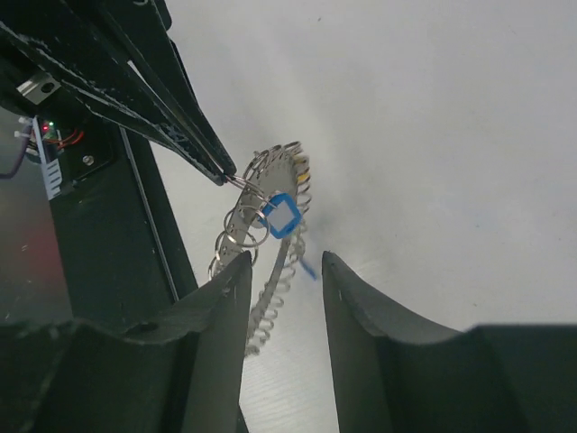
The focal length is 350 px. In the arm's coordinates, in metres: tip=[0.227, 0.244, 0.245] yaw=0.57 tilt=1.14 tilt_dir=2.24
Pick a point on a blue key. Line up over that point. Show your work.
Blue key: at (282, 216)
Where the gripper would land: (335, 291)
Offset right in the picture ≈ -0.010 m
Offset up in the picture ≈ 0.029 m
Picture right, in the arm's axes = (cos(yaw), sin(yaw)) = (cos(0.57), sin(0.57)) = (0.842, 0.540)
Picture up, in the arm's axes = (-sin(yaw), cos(yaw)) = (-0.540, 0.842)
Move = offset right · picture right + offset up · picture up = -0.010 · (0.842, 0.540) + 0.029 · (-0.540, 0.842) = (-0.024, 0.019) m
Target = tip + move = (0.227, 0.244) + (-0.024, 0.019) = (0.203, 0.263) m
Length of the move = √((-0.024)² + 0.019²) = 0.031 m
Lined up to begin with (within 0.02 m)? 0.031 ≥ 0.02, so no
